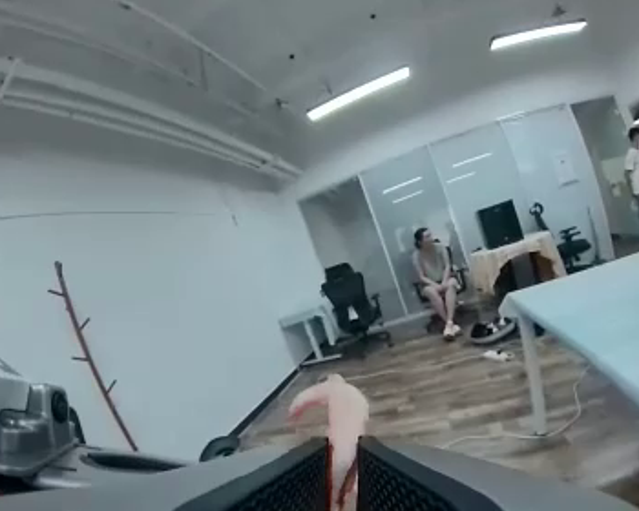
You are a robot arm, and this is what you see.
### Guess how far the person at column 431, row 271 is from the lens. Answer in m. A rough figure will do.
3.1 m

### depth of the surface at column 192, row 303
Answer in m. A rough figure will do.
2.5 m

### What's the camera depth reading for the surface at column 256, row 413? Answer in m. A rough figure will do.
2.5 m

